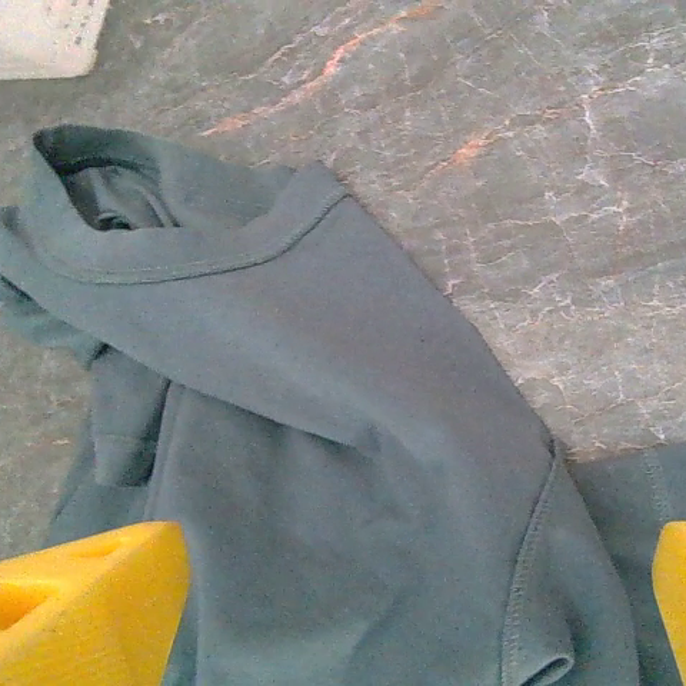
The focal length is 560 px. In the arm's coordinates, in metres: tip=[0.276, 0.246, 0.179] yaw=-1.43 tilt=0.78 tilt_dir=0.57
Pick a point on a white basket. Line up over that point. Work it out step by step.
White basket: pixel (7, 39)
Where the gripper would land: (546, 507)
Gap right in the image: about -0.322 m
Gap up in the image: about 0.284 m
Image right, in the arm's axes = (cos(yaw), sin(yaw)) = (cos(-1.43), sin(-1.43)) = (0.140, -0.990)
Image up, in the arm's axes = (-sin(yaw), cos(yaw)) = (0.990, 0.140)
Move = gap right * image right + gap up * image up = -0.322 * (0.140, -0.990) + 0.284 * (0.990, 0.140) = (0.236, 0.359) m
Goal = tip + move = (0.276, 0.246) + (0.236, 0.359) = (0.512, 0.605) m
Length of the move = sqrt(0.236^2 + 0.359^2) = 0.430 m
Already lined up (within 0.02 m)? 0.430 >= 0.02, so no
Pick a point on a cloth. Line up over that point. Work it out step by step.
Cloth: pixel (296, 403)
Where the gripper would land: (546, 507)
Gap right in the image: about -0.110 m
Gap up in the image: about 0.043 m
Image right, in the arm's axes = (cos(yaw), sin(yaw)) = (cos(-1.43), sin(-1.43)) = (0.140, -0.990)
Image up, in the arm's axes = (-sin(yaw), cos(yaw)) = (0.990, 0.140)
Move = gap right * image right + gap up * image up = -0.110 * (0.140, -0.990) + 0.043 * (0.990, 0.140) = (0.027, 0.115) m
Goal = tip + move = (0.276, 0.246) + (0.027, 0.115) = (0.303, 0.361) m
Length of the move = sqrt(0.027^2 + 0.115^2) = 0.118 m
Already lined up (within 0.02 m)? 0.118 >= 0.02, so no
